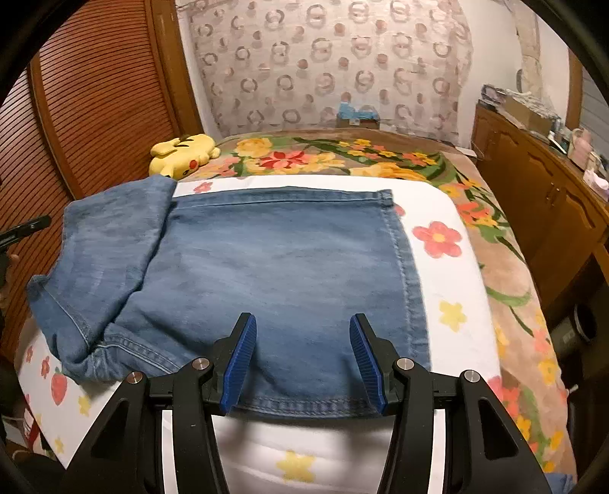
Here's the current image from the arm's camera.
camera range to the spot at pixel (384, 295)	17.3 cm
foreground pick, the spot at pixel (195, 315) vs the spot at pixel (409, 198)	the spot at pixel (195, 315)
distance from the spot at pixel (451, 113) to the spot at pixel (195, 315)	206.1 cm
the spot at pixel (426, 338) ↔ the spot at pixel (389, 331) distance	2.8 cm
